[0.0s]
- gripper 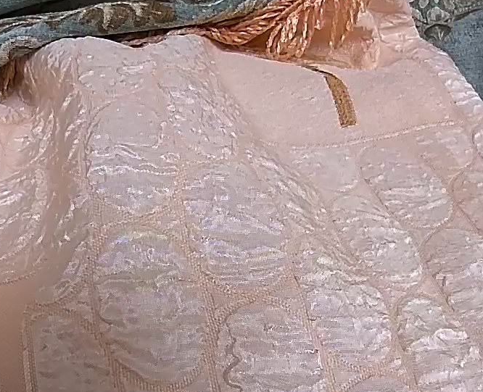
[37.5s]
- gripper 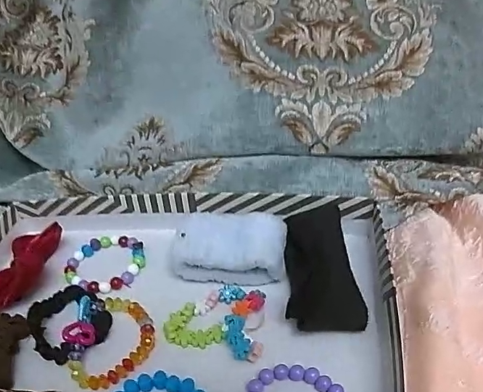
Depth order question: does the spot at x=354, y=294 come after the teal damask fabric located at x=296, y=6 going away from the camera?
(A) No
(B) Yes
A
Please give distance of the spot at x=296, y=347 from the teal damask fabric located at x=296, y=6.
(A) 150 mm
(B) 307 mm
B
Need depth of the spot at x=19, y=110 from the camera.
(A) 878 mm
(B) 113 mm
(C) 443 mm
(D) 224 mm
C
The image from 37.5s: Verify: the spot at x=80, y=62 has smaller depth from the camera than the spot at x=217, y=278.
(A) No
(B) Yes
A
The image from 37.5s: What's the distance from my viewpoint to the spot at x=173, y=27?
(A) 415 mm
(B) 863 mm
A
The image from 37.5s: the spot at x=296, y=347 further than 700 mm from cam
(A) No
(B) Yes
A
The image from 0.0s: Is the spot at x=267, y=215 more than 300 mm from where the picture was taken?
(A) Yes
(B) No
B
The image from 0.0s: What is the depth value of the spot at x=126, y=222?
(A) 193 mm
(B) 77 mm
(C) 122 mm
C
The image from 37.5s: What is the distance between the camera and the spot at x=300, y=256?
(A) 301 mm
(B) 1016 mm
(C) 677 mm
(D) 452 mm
A
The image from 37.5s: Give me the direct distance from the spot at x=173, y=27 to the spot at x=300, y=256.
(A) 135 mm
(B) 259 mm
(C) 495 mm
B
